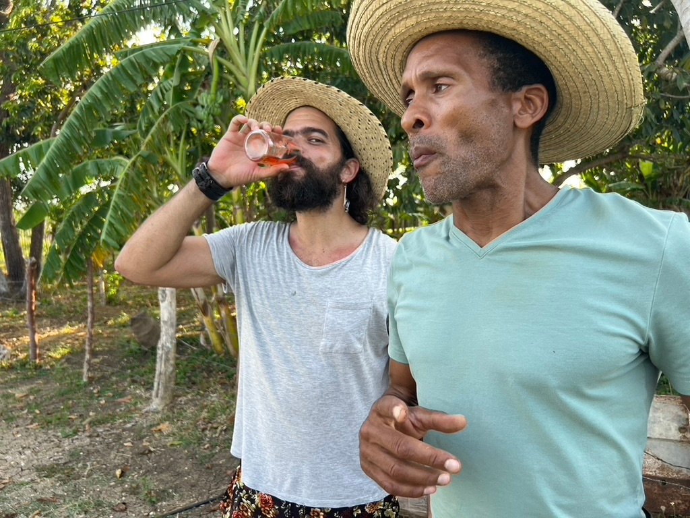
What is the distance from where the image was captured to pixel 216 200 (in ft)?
7.06

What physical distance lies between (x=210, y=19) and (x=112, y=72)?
0.95 meters

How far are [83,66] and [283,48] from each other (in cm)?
179

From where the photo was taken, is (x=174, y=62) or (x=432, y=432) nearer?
(x=432, y=432)

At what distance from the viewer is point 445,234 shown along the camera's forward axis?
4.56 feet

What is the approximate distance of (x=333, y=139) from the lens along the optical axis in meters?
2.39

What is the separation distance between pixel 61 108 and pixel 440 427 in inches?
342

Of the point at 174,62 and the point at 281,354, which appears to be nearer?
the point at 281,354

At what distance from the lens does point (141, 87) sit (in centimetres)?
652

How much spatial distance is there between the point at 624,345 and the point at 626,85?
24.9 inches

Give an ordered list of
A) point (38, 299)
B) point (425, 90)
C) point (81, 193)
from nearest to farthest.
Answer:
1. point (425, 90)
2. point (81, 193)
3. point (38, 299)

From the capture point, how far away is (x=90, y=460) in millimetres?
4883

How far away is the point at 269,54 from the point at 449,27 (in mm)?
4471

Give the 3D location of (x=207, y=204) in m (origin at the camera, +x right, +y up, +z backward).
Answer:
(-0.52, 0.21, -2.14)

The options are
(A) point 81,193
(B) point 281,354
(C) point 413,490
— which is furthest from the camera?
(A) point 81,193

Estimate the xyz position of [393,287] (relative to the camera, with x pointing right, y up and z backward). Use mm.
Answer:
(126, -75, -1472)

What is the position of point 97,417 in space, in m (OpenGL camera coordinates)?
(-2.55, -1.63, -5.79)

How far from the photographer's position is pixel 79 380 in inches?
273

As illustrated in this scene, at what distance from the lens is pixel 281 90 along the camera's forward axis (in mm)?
2424

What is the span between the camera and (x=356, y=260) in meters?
2.10

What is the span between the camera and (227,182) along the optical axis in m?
2.12

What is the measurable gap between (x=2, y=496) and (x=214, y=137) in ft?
12.8

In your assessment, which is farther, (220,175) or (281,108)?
(281,108)
